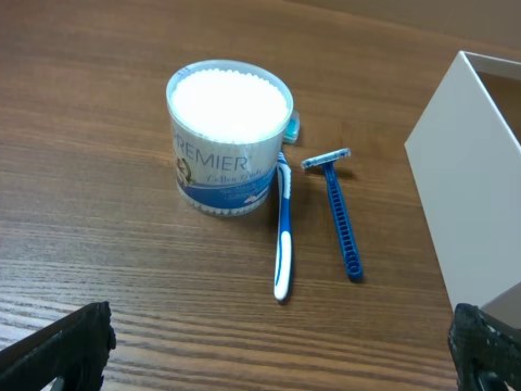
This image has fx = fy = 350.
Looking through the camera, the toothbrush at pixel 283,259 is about 23.3 cm away.
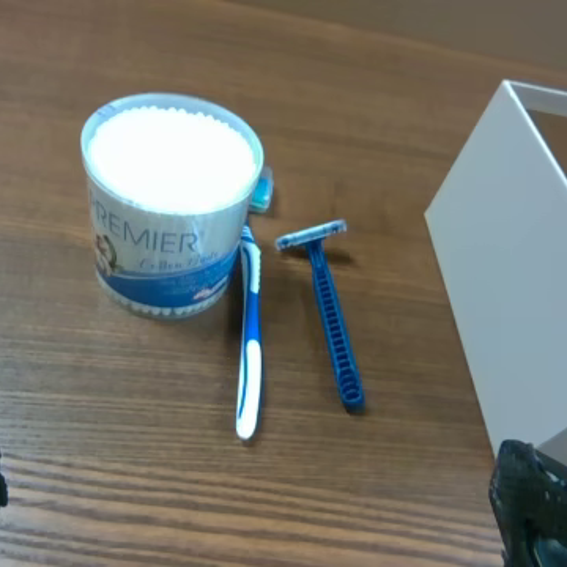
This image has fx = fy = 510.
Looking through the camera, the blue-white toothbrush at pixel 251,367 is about 23.8 cm away.
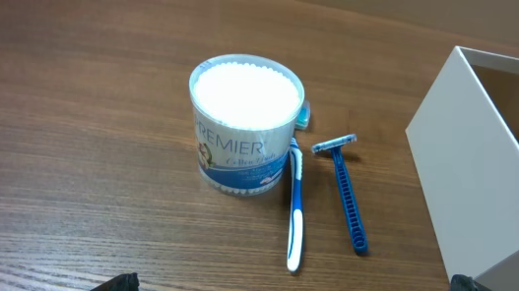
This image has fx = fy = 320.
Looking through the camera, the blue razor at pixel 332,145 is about 29.7 cm away.
